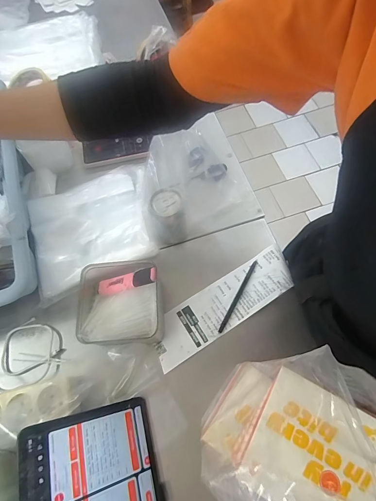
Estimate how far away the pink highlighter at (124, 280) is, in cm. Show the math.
Edge pixels: (97, 290), (156, 273)
Real size ≈ 9.4 cm
Size in the image = sqrt((156 - 97)^2 + (290 - 273)^2) = 61 px
Focal length ≈ 290 px
Distance = focal length * real size / size in the image = 290 * 9.4 / 61 = 44.7 cm
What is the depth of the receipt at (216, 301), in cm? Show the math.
Edge pixels: (158, 349), (285, 263)
Real size ≈ 25.1 cm
Size in the image = sqrt((285 - 158)^2 + (349 - 263)^2) = 153 px
Distance = focal length * real size / size in the image = 290 * 25.1 / 153 = 47.6 cm
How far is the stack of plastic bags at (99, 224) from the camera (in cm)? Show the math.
Edge pixels: (143, 166), (42, 300)
Real size ≈ 31.2 cm
Size in the image = sqrt((143 - 42)^2 + (300 - 166)^2) = 168 px
Distance = focal length * real size / size in the image = 290 * 31.2 / 168 = 53.9 cm
